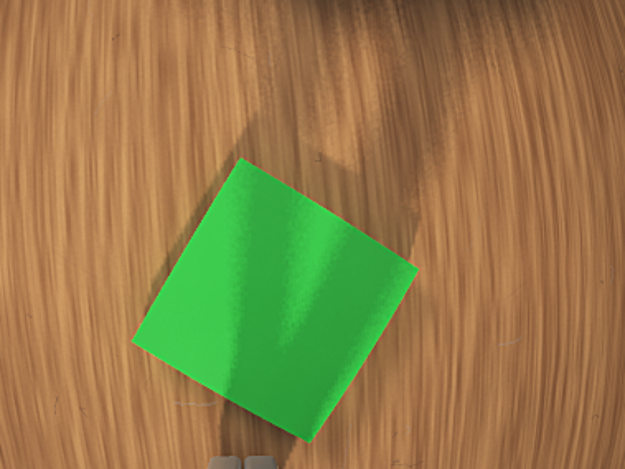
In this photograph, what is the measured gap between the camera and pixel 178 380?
0.099m

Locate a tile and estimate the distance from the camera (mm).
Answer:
[274,303], 95 mm

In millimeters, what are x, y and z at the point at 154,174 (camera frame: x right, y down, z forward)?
(-36, -14, 99)

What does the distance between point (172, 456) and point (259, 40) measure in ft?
0.344

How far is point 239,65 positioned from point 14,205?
0.215 feet

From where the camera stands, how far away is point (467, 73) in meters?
0.112

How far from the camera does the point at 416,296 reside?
10.8 cm

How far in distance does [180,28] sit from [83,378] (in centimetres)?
9.0

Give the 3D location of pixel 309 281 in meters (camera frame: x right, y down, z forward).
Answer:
(-0.001, 0.010, 0.096)

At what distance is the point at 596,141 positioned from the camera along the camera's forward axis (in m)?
0.118

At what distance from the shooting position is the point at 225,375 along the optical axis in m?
0.093

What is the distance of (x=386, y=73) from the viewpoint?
0.108m

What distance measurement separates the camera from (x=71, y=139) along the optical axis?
96mm

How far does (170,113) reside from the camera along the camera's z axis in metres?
0.100
